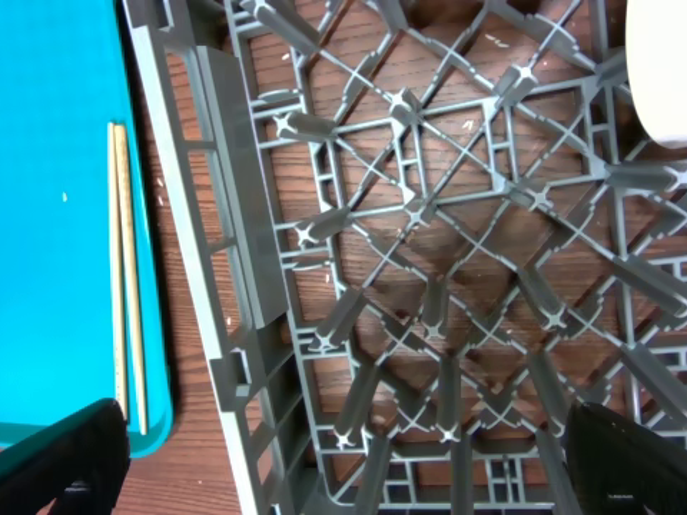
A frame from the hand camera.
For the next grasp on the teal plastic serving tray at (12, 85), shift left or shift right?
left
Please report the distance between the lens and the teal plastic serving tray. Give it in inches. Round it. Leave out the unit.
13
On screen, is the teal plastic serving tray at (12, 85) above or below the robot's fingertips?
above
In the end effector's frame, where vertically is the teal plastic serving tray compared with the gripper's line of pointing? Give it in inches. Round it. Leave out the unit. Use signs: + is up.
2
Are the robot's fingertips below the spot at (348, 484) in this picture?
no
